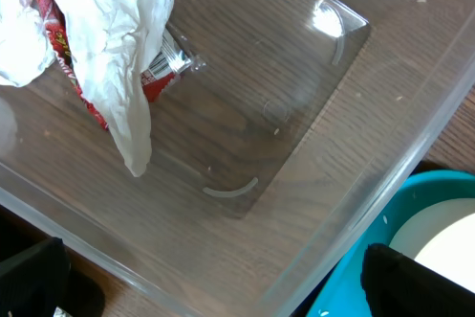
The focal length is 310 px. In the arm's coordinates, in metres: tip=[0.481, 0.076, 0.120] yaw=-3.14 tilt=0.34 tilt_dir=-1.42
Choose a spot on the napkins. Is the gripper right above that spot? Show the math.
Napkins: at (116, 38)
Where the gripper would land: (224, 172)
Error right in the picture ~ -0.057 m
Error up in the picture ~ 0.080 m
Picture right, in the arm's axes = (cos(yaw), sin(yaw)) = (cos(-3.14), sin(-3.14)) = (-1.000, -0.002)
Picture up, in the arm's axes = (-sin(yaw), cos(yaw)) = (0.002, -1.000)
Move = error right * picture right + error up * picture up = -0.057 * (-1.000, -0.002) + 0.080 * (0.002, -1.000) = (0.057, -0.080) m
New position = tip + move = (0.481, 0.076) + (0.057, -0.080) = (0.538, -0.004) m
Length of the move = sqrt(0.057**2 + (-0.080)**2) = 0.098 m
Lined up (within 0.02 m)? 0.098 >= 0.02, so no
